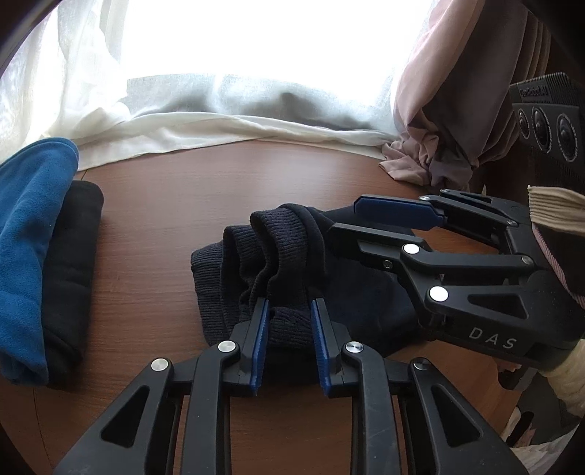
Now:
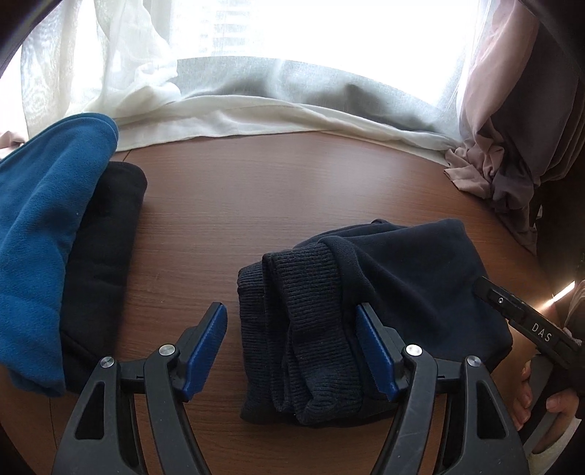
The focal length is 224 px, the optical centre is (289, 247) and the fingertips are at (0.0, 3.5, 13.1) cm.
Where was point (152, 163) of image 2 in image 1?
[106, 180]
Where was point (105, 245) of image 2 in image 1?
[73, 253]
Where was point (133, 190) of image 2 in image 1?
[92, 205]
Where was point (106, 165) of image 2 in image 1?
[70, 183]
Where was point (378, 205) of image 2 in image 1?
[312, 201]
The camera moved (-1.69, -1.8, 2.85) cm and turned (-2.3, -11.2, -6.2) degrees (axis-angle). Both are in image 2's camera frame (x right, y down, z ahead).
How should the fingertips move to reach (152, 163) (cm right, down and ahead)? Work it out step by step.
In image 1: (106, 180)
Lens distortion: too large to triangulate
Depth: about 23.7 cm
Right of the camera: about -17.9 cm
Down from the camera: about -11.0 cm
Offset = (right, down, depth) - fingertips = (-17.9, -11.0, 23.7) - (0.0, 3.5, 13.1) = (-17.9, -14.5, 10.6) cm
Between the fingers? no
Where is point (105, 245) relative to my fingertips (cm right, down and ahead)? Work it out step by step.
In image 1: (73, 253)
Lens distortion: too large to triangulate
Depth: about 12.4 cm
Right of the camera: about -13.7 cm
Down from the camera: about -0.1 cm
Offset = (right, down, depth) - fingertips = (-13.7, -0.1, 12.4) - (0.0, 3.5, 13.1) = (-13.7, -3.6, -0.7) cm
Between the fingers? no
